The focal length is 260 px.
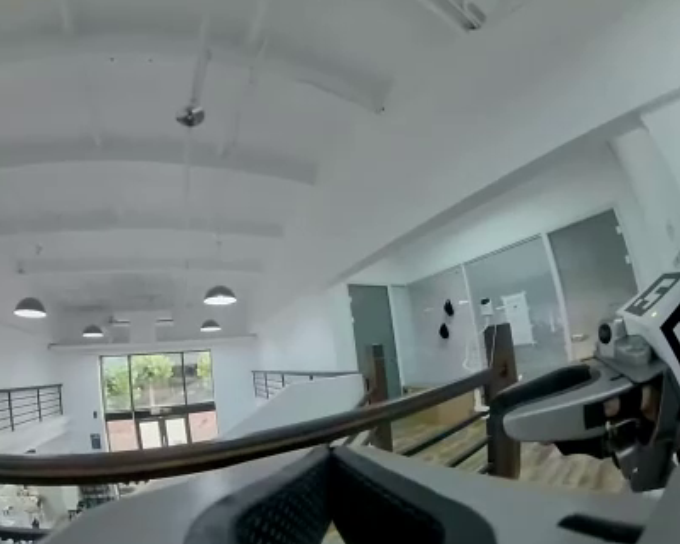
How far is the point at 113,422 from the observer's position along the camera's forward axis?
4.85 m

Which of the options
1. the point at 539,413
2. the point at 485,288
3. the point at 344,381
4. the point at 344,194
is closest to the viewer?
the point at 539,413

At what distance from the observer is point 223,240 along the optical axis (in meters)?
4.93

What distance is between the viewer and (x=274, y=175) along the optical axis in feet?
11.68

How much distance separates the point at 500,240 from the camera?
3.49 meters

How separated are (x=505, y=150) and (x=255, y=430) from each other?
2851 millimetres

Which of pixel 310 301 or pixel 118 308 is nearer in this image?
pixel 310 301

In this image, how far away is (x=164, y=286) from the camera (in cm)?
583.1

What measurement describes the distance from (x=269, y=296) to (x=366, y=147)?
12.921 feet

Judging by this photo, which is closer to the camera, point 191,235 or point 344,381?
point 344,381

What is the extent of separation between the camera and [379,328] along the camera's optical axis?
4423 mm

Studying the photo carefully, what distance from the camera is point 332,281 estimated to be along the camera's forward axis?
349.7 centimetres

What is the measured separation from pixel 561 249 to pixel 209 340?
24.989 ft

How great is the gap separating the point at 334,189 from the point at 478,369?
343.5 centimetres

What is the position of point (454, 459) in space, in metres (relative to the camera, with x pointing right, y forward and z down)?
(0.612, 1.042, 0.937)

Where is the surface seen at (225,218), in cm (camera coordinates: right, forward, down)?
(-206.5, 449.6, -102.7)

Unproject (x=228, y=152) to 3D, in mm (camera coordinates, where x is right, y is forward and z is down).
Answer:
(-1417, 3156, -1611)

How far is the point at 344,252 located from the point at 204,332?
5.22 m

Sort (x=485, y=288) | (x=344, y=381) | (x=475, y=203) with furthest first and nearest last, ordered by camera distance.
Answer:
1. (x=485, y=288)
2. (x=344, y=381)
3. (x=475, y=203)

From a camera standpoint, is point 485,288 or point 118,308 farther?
point 118,308

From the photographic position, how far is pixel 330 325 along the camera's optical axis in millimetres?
3867

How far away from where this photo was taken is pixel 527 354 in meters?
3.00

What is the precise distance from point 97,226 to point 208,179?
85.57 inches
